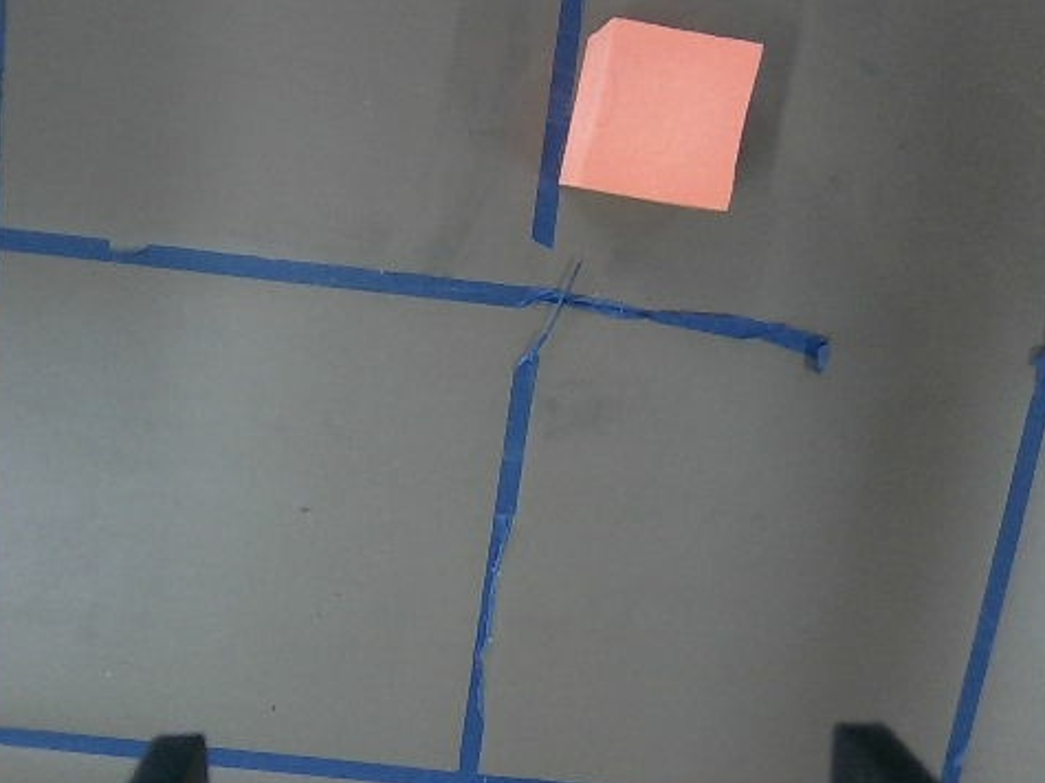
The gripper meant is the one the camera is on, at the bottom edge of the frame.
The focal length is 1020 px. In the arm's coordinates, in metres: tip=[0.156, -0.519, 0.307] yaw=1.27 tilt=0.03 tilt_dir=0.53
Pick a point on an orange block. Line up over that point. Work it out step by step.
Orange block: pixel (665, 91)
Spot straight below the gripper: (455, 431)
Error right in the picture ≈ 0.080 m
Error up in the picture ≈ 0.138 m
Picture right, in the arm's axes = (cos(yaw), sin(yaw)) = (cos(1.27), sin(1.27)) = (0.296, 0.955)
Picture up, in the arm's axes = (-sin(yaw), cos(yaw)) = (-0.955, 0.296)
Move = error right × picture right + error up × picture up = 0.080 × (0.296, 0.955) + 0.138 × (-0.955, 0.296) = (-0.108, 0.117) m
Goal = tip + move = (0.156, -0.519) + (-0.108, 0.117) = (0.048, -0.402) m
Distance to move = √((-0.108)² + 0.117²) = 0.159 m
Lined up before the move (within 0.02 m)? 0.159 ≥ 0.02, so no
